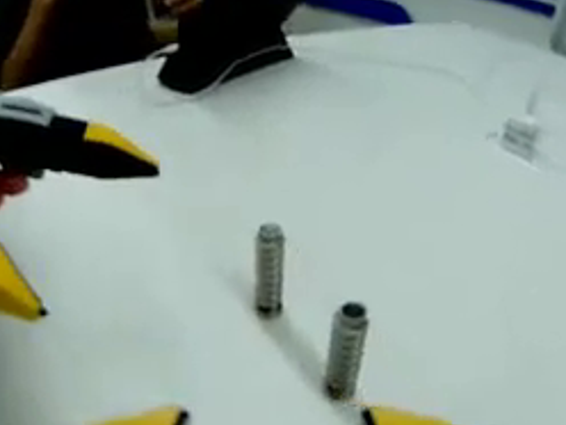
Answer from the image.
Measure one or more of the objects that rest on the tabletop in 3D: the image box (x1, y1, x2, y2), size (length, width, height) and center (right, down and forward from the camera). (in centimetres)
- metal spring: [324, 302, 367, 400]; [1.4, 0.9, 5.4]; [2.9, 6.7, 21.5] cm

